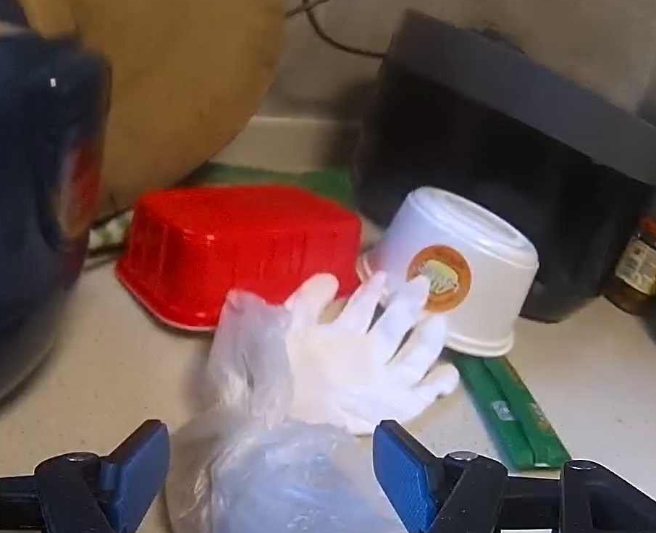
camera range to the black appliance at (x=506, y=148) (centimeters) ... 46.4
true distance the white disposable glove at (x=361, y=350) to the jar at (x=644, y=263) (centimeters) ... 44.6
nearer item, the jar at (x=644, y=263) vs the tipped white cup at (x=463, y=271) ... tipped white cup
closer to camera (the upturned red container at (x=238, y=249) vs the surface at (x=113, y=216)) ... upturned red container at (x=238, y=249)
which nearer the green chopstick sleeve at (x=506, y=419) vs the surface at (x=276, y=42) ... green chopstick sleeve at (x=506, y=419)
the white disposable glove at (x=361, y=350) depth value (centimeters) ... 35.5
